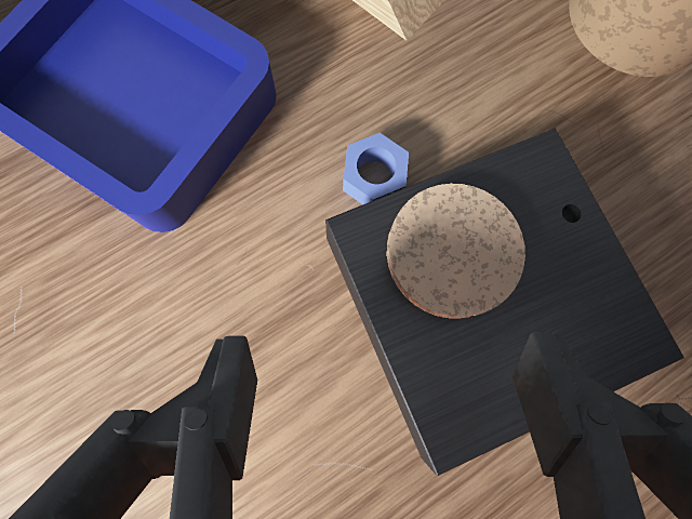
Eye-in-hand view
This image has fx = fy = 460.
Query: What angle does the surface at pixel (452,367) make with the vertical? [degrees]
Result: 90
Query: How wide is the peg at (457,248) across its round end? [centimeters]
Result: 4.8
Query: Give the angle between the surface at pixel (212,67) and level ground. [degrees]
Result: 0
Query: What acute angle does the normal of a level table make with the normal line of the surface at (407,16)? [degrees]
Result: 48
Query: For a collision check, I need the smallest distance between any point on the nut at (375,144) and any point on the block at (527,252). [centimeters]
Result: 0.4
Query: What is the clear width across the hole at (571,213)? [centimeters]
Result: 0.7
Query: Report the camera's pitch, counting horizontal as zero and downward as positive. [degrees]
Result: 78
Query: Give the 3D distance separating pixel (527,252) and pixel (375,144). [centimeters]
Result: 7.4
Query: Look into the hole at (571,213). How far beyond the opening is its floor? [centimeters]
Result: 0.5
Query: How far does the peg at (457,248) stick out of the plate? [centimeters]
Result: 0.7
